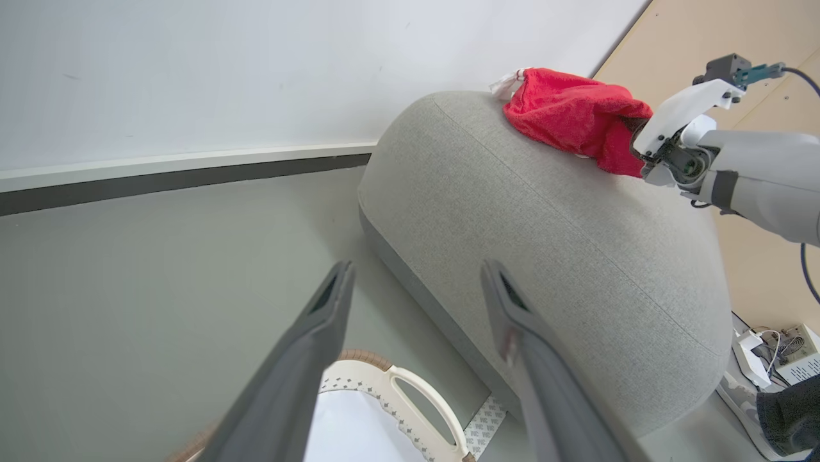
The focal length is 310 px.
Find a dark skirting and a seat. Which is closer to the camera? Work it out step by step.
Dark skirting: at (180, 176), depth ≈ 52.6 cm
Seat: at (545, 226), depth ≈ 37.6 cm
Comparison: 37.6 < 52.6
Closer to the camera: seat
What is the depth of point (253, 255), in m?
0.52
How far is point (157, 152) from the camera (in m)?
0.48
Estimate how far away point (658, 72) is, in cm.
135.5
